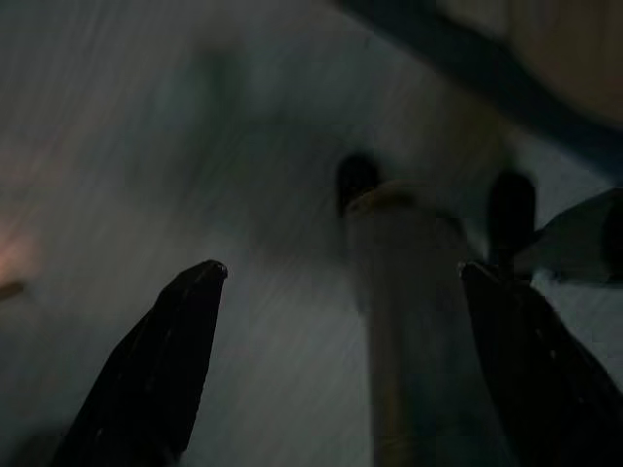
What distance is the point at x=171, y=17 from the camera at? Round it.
0.58 meters
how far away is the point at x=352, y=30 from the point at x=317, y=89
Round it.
0.10 meters
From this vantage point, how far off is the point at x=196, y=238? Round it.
0.62 meters
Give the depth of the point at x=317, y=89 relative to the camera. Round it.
0.59 meters
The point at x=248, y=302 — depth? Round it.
0.63 meters
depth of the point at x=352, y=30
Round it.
0.58 meters
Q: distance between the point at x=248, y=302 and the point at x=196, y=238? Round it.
0.13 meters
